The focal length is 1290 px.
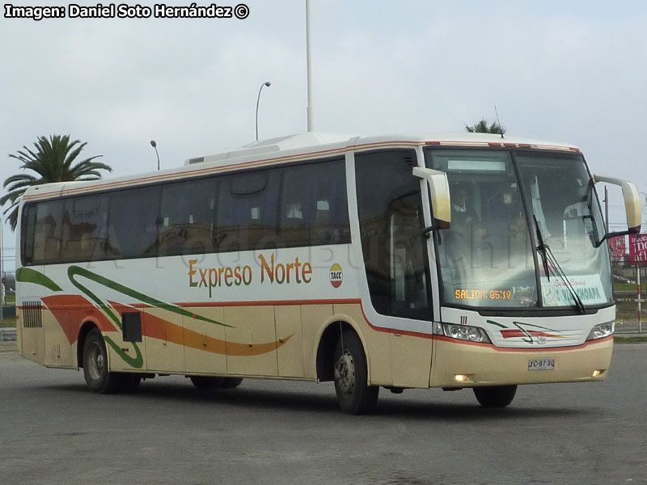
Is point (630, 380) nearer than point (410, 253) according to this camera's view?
No

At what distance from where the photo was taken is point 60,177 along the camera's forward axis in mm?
60125

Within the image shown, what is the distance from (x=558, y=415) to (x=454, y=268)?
2.23 m

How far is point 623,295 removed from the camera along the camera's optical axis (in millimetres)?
52156

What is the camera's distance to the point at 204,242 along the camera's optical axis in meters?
18.5

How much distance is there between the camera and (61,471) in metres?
10.6

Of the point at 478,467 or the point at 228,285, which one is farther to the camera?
the point at 228,285

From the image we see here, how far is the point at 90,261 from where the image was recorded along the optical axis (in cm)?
2141

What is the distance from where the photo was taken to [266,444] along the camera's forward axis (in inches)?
487

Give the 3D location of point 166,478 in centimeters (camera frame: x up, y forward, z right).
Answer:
(-183, 1000, -122)

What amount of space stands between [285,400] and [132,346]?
9.58 ft

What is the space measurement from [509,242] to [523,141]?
1.42 m

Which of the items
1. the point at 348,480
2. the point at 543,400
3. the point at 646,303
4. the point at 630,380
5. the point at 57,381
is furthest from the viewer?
the point at 646,303

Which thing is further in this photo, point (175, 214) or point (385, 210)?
point (175, 214)

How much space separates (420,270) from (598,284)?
83.8 inches

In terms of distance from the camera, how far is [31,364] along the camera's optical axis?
1300 inches

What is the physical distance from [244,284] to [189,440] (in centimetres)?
499

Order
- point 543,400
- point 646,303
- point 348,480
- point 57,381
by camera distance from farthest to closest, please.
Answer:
point 646,303 → point 57,381 → point 543,400 → point 348,480

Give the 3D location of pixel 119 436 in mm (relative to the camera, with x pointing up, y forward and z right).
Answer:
(-2039, 13570, -2150)

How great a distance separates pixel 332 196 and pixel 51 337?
27.9 ft

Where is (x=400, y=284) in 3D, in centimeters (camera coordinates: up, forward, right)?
(-48, 1487, 89)

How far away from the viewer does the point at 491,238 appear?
14555mm

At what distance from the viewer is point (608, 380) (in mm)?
21297
